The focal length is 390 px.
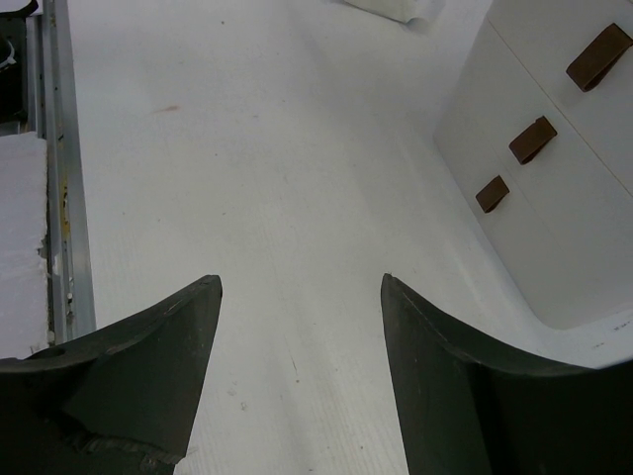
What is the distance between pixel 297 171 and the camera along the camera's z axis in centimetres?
43.6

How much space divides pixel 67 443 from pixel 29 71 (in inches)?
23.38

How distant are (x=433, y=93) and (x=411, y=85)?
3.1cm

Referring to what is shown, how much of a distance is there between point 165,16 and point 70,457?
2.112ft

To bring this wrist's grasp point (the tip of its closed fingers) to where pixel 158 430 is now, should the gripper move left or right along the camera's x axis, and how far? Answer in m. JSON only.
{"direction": "left", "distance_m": 0.032}

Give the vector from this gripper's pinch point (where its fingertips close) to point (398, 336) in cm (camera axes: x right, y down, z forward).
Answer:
(3.2, 1.3, -2.6)

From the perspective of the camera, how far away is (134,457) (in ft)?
0.271

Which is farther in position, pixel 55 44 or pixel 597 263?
pixel 55 44

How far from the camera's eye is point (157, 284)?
14.20 inches

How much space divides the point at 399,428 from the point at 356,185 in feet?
0.810

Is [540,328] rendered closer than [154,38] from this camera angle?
Yes

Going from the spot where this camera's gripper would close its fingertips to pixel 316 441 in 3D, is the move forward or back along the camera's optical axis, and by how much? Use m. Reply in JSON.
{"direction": "forward", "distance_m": 0.156}

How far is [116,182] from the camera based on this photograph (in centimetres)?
41.4

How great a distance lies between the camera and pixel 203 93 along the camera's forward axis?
488 mm

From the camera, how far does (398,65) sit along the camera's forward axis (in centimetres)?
53.7

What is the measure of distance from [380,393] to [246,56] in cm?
45.7

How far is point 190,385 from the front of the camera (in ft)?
0.383

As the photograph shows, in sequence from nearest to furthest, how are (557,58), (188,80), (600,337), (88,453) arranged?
1. (88,453)
2. (557,58)
3. (600,337)
4. (188,80)

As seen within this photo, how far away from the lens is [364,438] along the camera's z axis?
309mm

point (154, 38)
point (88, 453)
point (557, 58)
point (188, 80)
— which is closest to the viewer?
point (88, 453)

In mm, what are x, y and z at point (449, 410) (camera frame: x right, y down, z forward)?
(27, 33, 77)

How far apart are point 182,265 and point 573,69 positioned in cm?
35.2

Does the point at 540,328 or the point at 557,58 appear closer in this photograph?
the point at 557,58

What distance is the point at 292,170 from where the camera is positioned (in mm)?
437

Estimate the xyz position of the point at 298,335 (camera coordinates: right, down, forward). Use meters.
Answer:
(-0.017, 0.083, 0.346)

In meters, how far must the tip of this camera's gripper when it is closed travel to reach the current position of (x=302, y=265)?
0.231

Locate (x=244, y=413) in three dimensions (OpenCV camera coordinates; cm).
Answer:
(-5.8, 13.7, 31.2)
